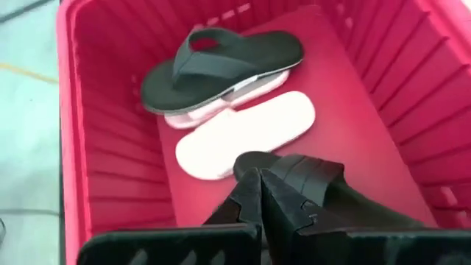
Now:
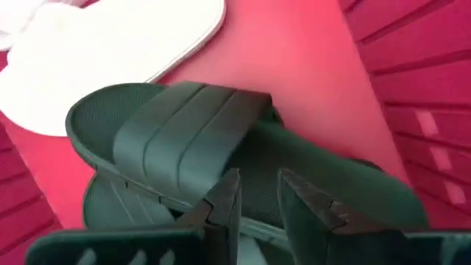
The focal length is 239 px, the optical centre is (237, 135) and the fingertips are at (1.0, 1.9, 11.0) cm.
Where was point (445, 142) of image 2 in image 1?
[463, 208]
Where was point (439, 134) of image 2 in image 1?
[458, 202]
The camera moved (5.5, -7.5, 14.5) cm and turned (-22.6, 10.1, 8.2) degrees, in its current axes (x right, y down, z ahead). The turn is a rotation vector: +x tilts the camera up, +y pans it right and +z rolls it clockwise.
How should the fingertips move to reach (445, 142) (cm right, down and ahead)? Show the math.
In image 1: (463, 208)
Lens distortion: small
Corrected for the turn = (463, 208) rotated by (22.6, -10.1, -8.2) degrees = (392, 83)
Parallax in y = 83 − 142 = -59 px
Pixels from centre = 83 − 135 = -52 px
Depth = (focal length × move down − pixels from centre × move ahead) / parallax = (239 × (-7.5) − (-52) × 14.5) / (-59) = (-1792.5 − (-754)) / (-59) = -1038.5 / (-59) = 17.6 cm
Right of the camera ≈ 15.6 cm
Down from the camera ≈ 0.5 cm
Offset = (right, down, depth) − fingertips = (15.6, 0.5, 17.6) − (1.0, 1.9, 11.0) = (14.6, -1.4, 6.6) cm
Between the fingers? no
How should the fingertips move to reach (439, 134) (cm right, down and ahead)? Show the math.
In image 1: (458, 202)
Lens distortion: small
Corrected for the turn = (458, 202) rotated by (22.6, -10.1, -8.2) degrees = (389, 79)
Parallax in y = 79 − 134 = -55 px
Pixels from centre = 79 − 135 = -56 px
Depth = (focal length × move down − pixels from centre × move ahead) / parallax = (239 × (-7.5) − (-56) × 14.5) / (-55) = (-1792.5 − (-812)) / (-55) = -980.5 / (-55) = 17.8 cm
Right of the camera ≈ 15.3 cm
Down from the camera ≈ -0.1 cm
Offset = (right, down, depth) − fingertips = (15.3, -0.1, 17.8) − (1.0, 1.9, 11.0) = (14.3, -2.0, 6.8) cm
Between the fingers? no
